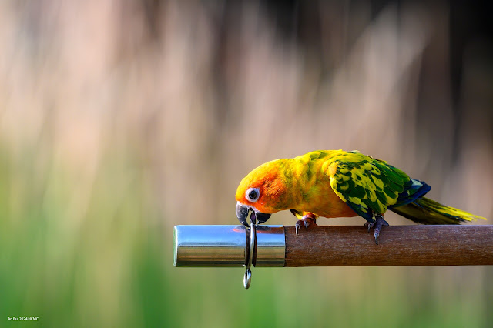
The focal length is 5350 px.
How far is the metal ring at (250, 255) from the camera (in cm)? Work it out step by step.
Endpoints: (254, 214), (245, 288)
Real span ≈ 6.1 cm
Span in the image = √((254 - 245)² + (288 - 214)²) = 75 px
Distance from the camera = focal length · real span / span in the image = 5350 · 6.1 / 75 = 435.1 cm
